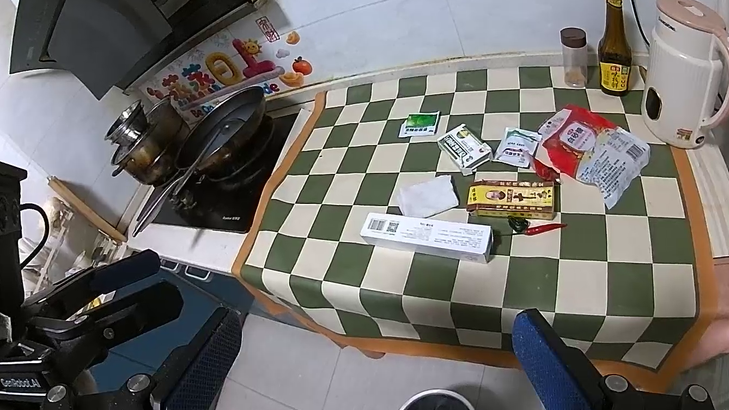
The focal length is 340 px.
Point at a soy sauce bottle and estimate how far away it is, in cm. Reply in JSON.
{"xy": [616, 58], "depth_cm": 48.9}
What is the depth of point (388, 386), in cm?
118.1
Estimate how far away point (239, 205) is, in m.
0.828
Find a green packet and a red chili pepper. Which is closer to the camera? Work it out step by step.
Green packet: at (419, 125), depth: about 72.5 cm
Red chili pepper: at (552, 225), depth: about 47.6 cm
Depths: 47.6 < 72.5
Closer: red chili pepper
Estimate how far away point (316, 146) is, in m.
0.834
